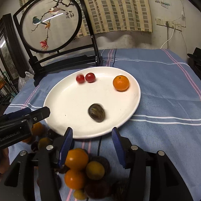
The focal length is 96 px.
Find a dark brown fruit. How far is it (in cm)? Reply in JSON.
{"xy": [97, 115], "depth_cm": 18.1}
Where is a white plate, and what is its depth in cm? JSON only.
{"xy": [68, 100], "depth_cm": 27.2}
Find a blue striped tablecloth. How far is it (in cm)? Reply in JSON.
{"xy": [169, 108], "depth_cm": 17.7}
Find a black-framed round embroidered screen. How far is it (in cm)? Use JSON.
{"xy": [55, 38], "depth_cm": 31.5}
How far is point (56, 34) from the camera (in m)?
0.303
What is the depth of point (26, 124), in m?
0.091
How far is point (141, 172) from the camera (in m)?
0.047
